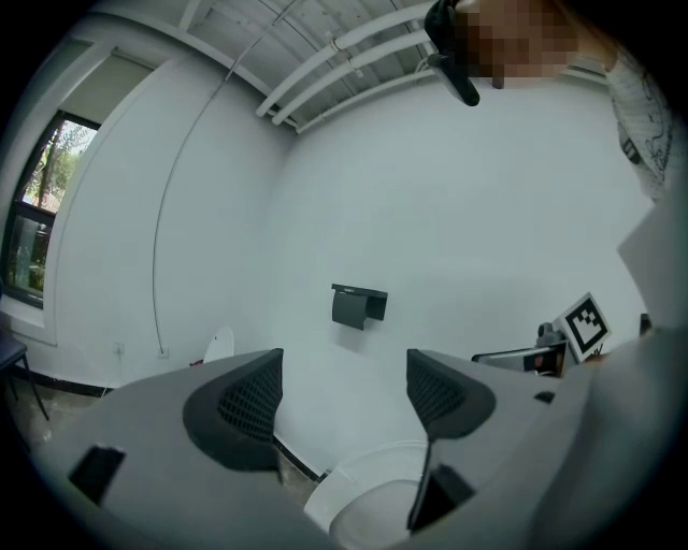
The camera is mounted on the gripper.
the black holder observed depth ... 501 mm
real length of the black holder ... 182 mm
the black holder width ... 129 mm
